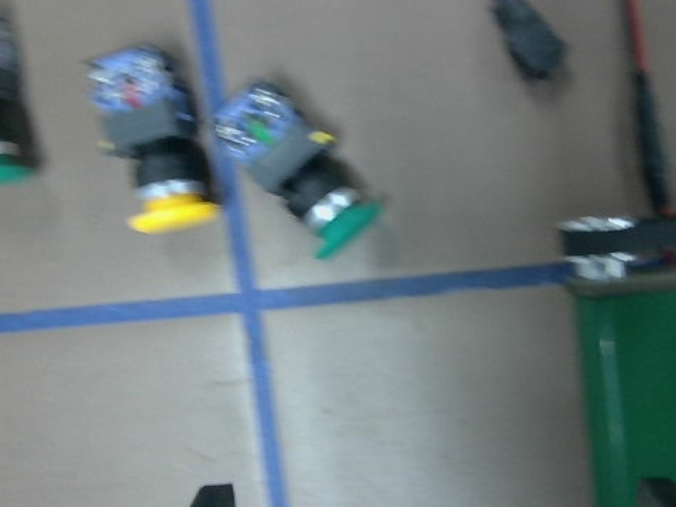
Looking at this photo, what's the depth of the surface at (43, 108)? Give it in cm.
33.2 cm
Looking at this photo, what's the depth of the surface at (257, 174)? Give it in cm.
29.2 cm
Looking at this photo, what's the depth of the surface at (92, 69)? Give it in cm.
29.9 cm
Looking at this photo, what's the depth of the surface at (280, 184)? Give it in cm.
29.3 cm
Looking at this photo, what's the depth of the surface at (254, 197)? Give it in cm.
32.4 cm
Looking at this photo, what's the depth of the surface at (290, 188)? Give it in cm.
29.2 cm
